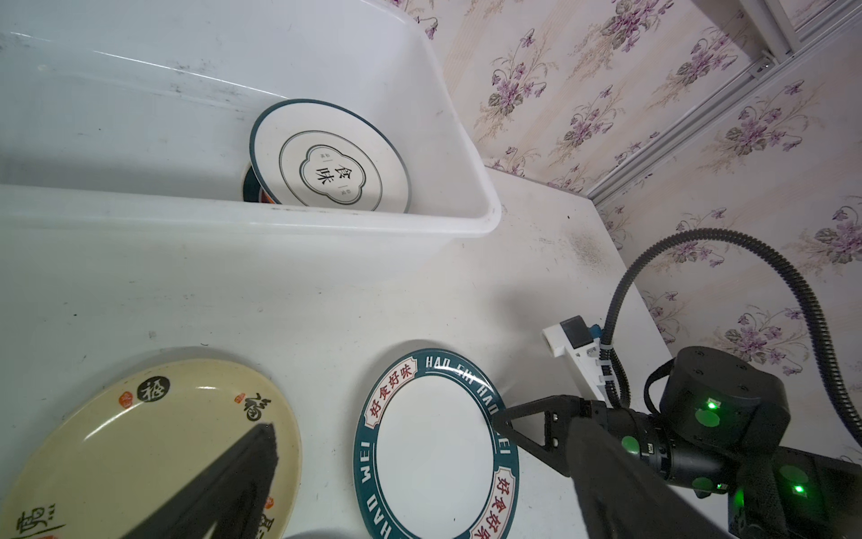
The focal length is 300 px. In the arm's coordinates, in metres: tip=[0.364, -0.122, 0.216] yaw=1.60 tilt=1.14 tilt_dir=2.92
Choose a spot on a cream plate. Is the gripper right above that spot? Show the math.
Cream plate: pixel (324, 160)
Spot straight below the gripper: (310, 469)
Error right in the image: about -0.050 m (measured in the arm's xy plane; from this camera angle, the point appears right of the landing spot)
Error up in the image: about 0.281 m
Image right, in the arm's axes = (cos(yaw), sin(yaw)) = (cos(1.60), sin(1.60)) = (-0.029, 1.000)
Image up, in the arm's axes = (-sin(yaw), cos(yaw)) = (-1.000, -0.029)
Move = error right * image right + error up * image up = -0.050 * (-0.029, 1.000) + 0.281 * (-1.000, -0.029) = (-0.280, -0.058) m
Goal = tip + move = (0.364, -0.122) + (-0.280, -0.058) = (0.084, -0.180) m
Length of the move = sqrt((-0.280)^2 + (-0.058)^2) = 0.286 m
Lined up (within 0.02 m)? 0.286 >= 0.02, so no
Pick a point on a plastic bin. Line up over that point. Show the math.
Plastic bin: pixel (139, 88)
Spot straight below the gripper: (310, 469)
Error right in the image: about -0.243 m
Error up in the image: about 0.315 m
Image right, in the arm's axes = (cos(yaw), sin(yaw)) = (cos(1.60), sin(1.60)) = (-0.029, 1.000)
Image up, in the arm's axes = (-sin(yaw), cos(yaw)) = (-1.000, -0.029)
Move = error right * image right + error up * image up = -0.243 * (-0.029, 1.000) + 0.315 * (-1.000, -0.029) = (-0.308, -0.252) m
Goal = tip + move = (0.364, -0.122) + (-0.308, -0.252) = (0.056, -0.374) m
Length of the move = sqrt((-0.308)^2 + (-0.252)^2) = 0.398 m
Lined up before the move (within 0.02 m)? 0.398 >= 0.02, so no
